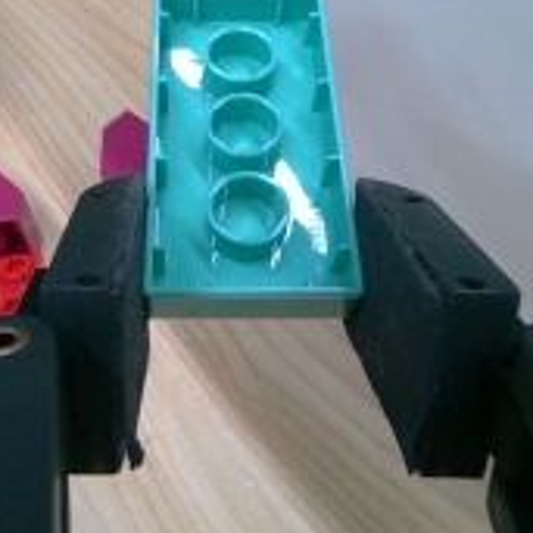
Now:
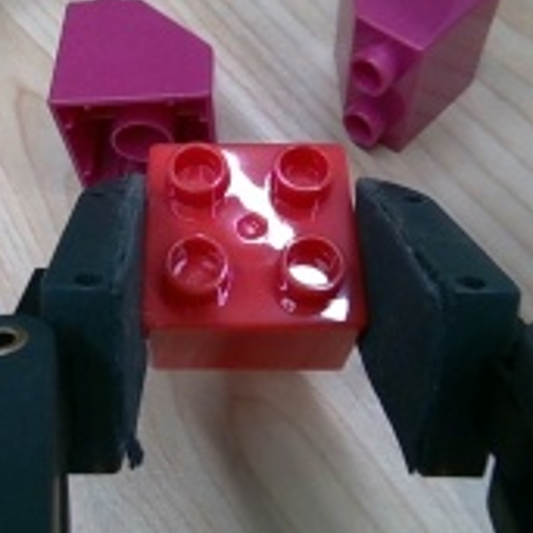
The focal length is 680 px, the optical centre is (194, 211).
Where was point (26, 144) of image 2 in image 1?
out of view
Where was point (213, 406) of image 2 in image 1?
hidden
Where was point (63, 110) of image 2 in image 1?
out of view
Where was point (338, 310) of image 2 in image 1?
hidden
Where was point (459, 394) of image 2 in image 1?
on the gripper
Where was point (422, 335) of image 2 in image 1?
on the gripper
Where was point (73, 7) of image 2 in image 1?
out of view
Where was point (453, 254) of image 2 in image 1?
on the gripper
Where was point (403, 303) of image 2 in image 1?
on the gripper
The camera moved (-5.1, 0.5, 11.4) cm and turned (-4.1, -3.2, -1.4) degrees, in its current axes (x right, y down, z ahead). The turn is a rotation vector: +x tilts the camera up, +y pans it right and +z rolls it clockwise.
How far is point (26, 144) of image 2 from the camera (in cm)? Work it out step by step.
Match in image 1: out of view, so can't triangulate
Depth ≈ 16.5 cm
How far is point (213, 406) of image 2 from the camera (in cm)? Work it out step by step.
Match in image 1: hidden, so can't triangulate
Depth ≈ 12.5 cm
